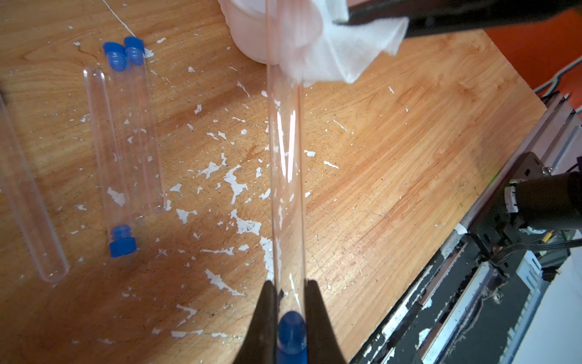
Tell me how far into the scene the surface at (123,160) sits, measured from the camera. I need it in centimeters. 17.9
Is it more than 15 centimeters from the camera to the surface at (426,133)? yes
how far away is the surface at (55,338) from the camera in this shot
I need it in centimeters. 14.2
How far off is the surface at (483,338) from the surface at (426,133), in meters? 0.233
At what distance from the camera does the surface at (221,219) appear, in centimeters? 18.9
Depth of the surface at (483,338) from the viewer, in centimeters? 22.6
